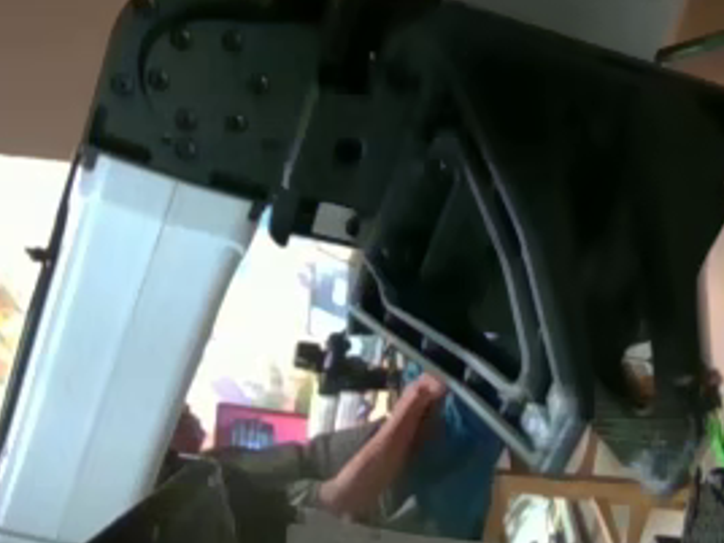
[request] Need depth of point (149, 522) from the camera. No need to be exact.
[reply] approx. 8 cm
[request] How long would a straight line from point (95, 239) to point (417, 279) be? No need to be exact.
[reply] approx. 13 cm
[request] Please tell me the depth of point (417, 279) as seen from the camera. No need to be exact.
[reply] approx. 18 cm
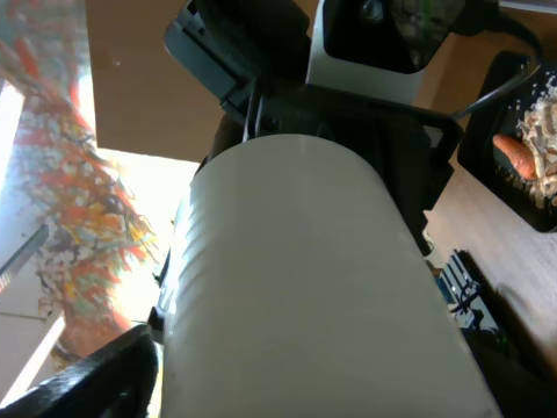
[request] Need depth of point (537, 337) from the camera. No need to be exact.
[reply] approx. 47 cm
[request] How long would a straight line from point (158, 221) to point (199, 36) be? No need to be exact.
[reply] approx. 270 cm
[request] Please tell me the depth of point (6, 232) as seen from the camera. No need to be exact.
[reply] approx. 283 cm
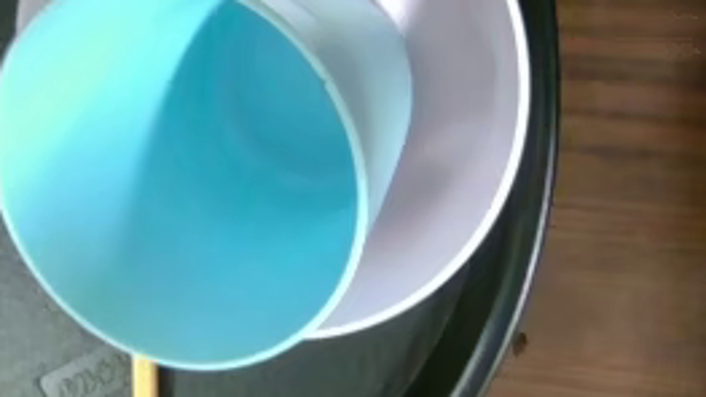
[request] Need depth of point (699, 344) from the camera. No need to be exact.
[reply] approx. 23 cm
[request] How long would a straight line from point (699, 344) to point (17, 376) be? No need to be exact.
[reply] approx. 22 cm
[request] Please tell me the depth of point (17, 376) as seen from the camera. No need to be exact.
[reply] approx. 30 cm
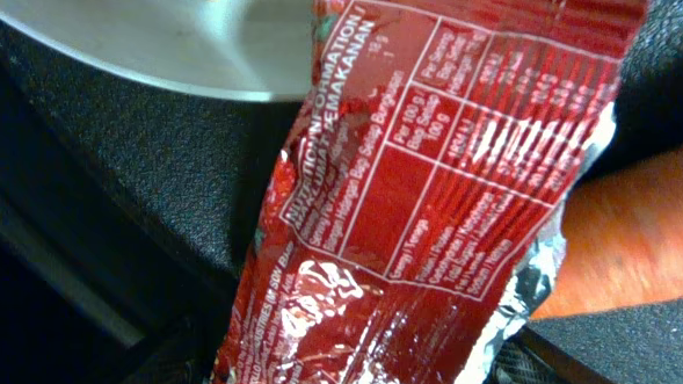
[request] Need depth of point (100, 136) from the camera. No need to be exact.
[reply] approx. 10 cm
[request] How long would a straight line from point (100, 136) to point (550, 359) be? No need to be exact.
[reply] approx. 11 cm
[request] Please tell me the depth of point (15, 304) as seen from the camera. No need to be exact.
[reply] approx. 11 cm
